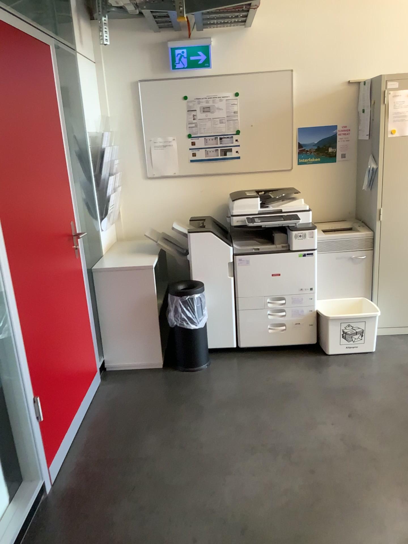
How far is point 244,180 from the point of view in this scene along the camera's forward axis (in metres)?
3.72

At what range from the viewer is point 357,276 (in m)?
3.44

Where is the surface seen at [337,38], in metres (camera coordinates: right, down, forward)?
(1.02, -1.73, 3.42)

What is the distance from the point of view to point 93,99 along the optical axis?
3.46m

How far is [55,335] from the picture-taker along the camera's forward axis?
2359mm

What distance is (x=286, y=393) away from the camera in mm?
2822

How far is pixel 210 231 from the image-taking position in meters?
3.25

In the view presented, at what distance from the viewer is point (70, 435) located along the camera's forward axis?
8.19 ft

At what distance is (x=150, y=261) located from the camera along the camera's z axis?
3082 mm

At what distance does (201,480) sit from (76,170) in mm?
2004

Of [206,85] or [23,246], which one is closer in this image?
[23,246]

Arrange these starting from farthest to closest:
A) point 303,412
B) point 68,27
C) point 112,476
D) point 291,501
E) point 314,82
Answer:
1. point 314,82
2. point 68,27
3. point 303,412
4. point 112,476
5. point 291,501

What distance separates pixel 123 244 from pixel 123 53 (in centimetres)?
148

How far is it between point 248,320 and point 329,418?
38.4 inches

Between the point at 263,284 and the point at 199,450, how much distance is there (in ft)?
4.26

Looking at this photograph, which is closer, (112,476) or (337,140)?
(112,476)

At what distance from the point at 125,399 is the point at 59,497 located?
32.1 inches

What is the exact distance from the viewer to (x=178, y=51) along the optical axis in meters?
3.44

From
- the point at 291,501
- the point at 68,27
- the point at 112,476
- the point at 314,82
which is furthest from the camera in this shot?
the point at 314,82

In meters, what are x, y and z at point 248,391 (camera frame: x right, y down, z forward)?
(0.29, 0.80, 2.87)

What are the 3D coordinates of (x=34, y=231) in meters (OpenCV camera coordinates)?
(-0.81, -0.16, 2.15)

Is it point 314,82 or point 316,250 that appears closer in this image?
point 316,250

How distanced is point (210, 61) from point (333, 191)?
1.42 meters
